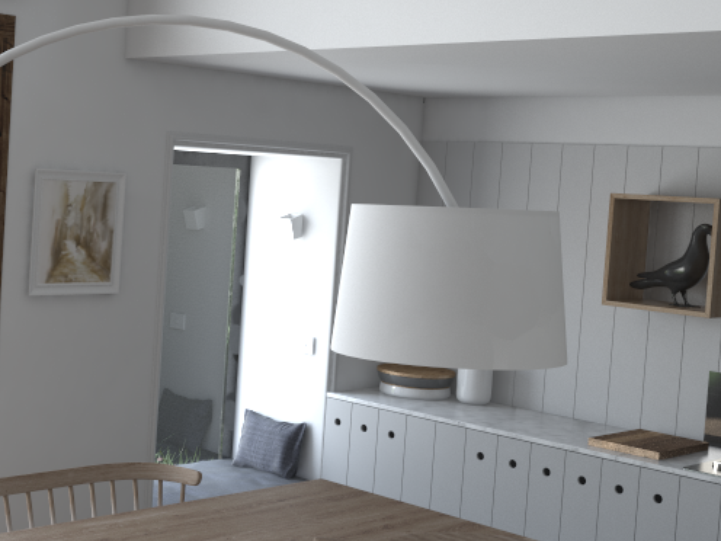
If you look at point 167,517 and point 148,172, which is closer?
point 167,517

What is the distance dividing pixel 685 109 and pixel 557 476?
62.5 inches

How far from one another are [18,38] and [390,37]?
1.38 metres

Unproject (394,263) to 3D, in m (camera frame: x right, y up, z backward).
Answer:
(0.06, 0.01, -2.41)

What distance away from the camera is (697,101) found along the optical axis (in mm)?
5513

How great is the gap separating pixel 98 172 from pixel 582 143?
7.23ft

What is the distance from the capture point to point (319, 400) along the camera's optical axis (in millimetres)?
6045

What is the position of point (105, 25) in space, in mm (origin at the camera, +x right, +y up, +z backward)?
(-487, 471, -2419)

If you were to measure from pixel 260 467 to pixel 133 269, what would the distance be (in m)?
1.47

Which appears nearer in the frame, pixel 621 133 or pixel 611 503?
pixel 611 503

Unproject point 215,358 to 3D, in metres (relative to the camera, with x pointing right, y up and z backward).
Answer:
(-0.70, -0.43, -6.27)

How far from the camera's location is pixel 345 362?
609 cm

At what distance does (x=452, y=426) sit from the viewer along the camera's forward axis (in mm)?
5566

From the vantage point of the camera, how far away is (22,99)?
178 inches

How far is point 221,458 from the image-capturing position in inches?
250

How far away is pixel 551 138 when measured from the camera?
593 centimetres

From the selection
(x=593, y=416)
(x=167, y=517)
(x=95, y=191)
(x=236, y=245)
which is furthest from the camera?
(x=236, y=245)

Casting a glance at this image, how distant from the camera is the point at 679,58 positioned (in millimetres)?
4127

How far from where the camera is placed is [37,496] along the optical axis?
4757mm

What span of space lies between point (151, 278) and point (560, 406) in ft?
6.42

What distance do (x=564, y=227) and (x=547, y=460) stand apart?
3.67ft

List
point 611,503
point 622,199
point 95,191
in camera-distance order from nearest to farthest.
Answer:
point 95,191
point 611,503
point 622,199

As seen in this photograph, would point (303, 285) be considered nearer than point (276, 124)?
No
